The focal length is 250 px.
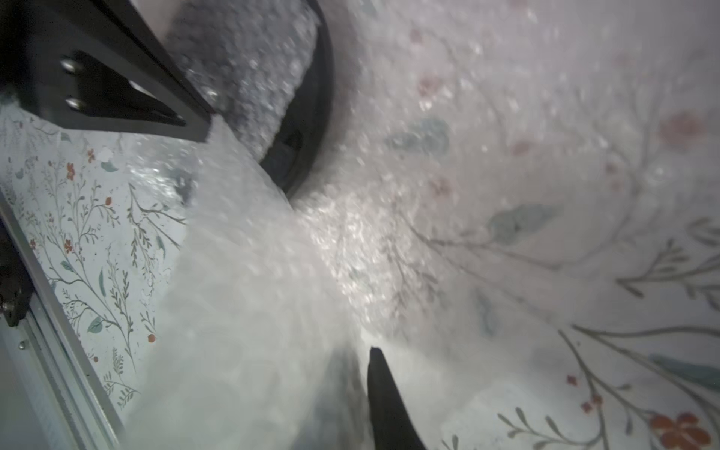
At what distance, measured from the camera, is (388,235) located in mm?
139

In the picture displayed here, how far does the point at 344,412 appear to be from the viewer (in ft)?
0.27

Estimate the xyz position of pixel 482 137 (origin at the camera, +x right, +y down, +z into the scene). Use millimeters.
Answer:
(60, -37, 120)

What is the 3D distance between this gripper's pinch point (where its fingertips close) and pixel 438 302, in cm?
5.5

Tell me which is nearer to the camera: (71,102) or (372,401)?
(372,401)

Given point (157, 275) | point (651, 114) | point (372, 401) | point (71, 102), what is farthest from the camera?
point (157, 275)

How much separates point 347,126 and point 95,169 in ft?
0.94

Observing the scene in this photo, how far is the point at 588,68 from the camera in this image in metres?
0.10

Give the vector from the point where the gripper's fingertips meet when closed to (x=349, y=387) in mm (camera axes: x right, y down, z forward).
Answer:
(-4, 8, 0)

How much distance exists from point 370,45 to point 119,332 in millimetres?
326

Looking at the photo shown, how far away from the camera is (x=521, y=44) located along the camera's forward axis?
0.373 ft

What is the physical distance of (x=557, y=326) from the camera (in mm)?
110

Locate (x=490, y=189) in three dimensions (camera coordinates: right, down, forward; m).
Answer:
(0.063, -0.014, 0.119)

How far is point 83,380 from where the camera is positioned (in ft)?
0.90

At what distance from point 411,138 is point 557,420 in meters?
0.14

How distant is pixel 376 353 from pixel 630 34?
152 mm

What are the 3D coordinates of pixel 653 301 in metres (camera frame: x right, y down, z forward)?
(0.116, 0.030, 0.098)

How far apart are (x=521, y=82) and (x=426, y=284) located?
9.9 centimetres

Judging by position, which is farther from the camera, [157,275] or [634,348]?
[157,275]

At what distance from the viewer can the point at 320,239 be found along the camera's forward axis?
6.13 inches

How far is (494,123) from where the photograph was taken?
0.388 ft

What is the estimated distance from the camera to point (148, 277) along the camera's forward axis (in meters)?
0.23

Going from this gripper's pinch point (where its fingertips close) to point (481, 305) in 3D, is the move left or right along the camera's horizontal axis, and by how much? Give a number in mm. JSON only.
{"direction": "right", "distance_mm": 59}

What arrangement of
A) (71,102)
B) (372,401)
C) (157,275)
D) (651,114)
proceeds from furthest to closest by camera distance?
(157,275) → (71,102) → (651,114) → (372,401)

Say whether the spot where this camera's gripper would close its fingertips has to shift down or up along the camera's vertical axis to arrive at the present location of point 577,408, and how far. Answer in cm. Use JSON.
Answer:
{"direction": "down", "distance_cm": 2.5}

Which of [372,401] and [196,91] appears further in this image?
[196,91]
